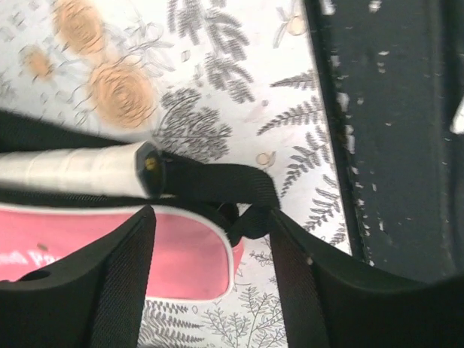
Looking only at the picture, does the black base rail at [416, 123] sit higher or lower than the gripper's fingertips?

Higher.

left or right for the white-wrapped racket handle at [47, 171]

Left.

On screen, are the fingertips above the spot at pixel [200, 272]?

Yes.

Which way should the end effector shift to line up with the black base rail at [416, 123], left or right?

Right.

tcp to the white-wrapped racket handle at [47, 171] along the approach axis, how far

3.0 centimetres.

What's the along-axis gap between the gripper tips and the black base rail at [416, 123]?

4.1 centimetres.

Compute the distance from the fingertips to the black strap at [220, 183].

3.6 centimetres.

